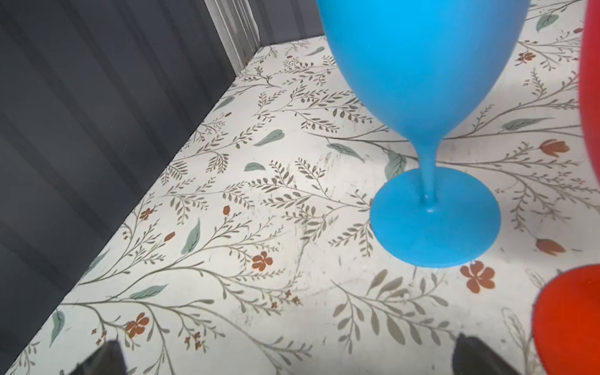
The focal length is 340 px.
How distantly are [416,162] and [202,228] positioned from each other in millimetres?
171

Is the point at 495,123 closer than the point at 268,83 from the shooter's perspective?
Yes

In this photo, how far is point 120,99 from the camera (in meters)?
0.362

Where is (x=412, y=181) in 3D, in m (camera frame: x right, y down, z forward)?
(0.077, -0.005, 0.234)

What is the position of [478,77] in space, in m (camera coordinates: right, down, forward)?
(0.064, -0.037, 0.121)

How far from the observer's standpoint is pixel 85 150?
32.9 cm

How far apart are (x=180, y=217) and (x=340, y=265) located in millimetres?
150

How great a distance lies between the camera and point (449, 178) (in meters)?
0.226

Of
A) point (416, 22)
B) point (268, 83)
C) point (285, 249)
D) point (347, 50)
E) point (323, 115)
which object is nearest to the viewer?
point (416, 22)

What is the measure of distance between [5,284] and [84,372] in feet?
0.914

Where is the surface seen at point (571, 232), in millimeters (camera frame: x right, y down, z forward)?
(141, 22, 181)

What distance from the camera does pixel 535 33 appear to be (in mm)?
312

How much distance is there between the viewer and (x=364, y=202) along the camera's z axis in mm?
237

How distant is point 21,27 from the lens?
27.3 cm

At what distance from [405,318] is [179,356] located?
0.130 meters

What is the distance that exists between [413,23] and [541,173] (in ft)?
0.523

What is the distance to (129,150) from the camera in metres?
0.375

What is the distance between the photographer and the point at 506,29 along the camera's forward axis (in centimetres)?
11.2

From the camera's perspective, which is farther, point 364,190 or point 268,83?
point 268,83

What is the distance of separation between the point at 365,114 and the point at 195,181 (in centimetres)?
16.9

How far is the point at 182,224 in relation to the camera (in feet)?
0.916

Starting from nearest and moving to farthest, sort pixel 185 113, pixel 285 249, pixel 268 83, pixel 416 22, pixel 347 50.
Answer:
pixel 416 22 < pixel 347 50 < pixel 285 249 < pixel 268 83 < pixel 185 113

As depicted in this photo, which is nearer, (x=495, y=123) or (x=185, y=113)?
(x=495, y=123)
